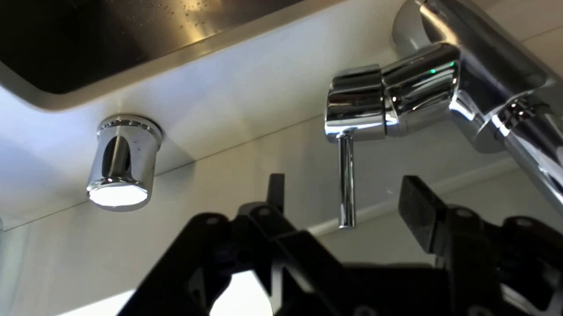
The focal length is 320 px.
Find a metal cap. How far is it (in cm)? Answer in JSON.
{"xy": [129, 135], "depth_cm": 23.8}
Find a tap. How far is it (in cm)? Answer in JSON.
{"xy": [468, 78], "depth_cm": 18.2}
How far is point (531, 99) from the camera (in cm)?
16.6
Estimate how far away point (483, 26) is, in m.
0.19
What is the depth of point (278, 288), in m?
0.10
